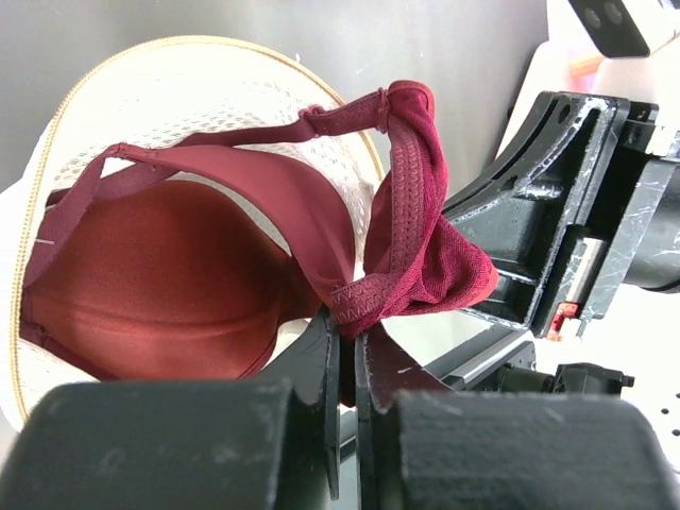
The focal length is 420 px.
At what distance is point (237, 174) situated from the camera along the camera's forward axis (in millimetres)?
147

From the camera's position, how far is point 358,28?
0.370 m

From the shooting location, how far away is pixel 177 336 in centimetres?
17.8

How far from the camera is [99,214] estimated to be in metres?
0.177

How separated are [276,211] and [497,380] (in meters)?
0.482

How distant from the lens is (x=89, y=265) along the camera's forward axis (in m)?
0.173

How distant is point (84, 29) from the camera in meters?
0.228

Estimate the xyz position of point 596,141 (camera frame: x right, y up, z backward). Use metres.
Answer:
(0.093, 0.042, -0.152)

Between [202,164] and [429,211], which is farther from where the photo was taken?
[202,164]

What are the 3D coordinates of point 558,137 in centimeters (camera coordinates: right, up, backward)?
(8.1, 4.5, -15.6)

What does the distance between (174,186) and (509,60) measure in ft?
1.749

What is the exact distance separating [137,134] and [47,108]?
110 millimetres

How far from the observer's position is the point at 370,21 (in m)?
0.381

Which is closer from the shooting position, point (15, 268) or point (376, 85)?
point (15, 268)

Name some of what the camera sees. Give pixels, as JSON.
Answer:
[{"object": "dark red bra", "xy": [182, 276]}]

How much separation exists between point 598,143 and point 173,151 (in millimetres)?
158

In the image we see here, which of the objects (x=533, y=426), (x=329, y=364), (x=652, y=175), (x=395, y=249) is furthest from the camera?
(x=652, y=175)

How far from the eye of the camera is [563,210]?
16.3cm
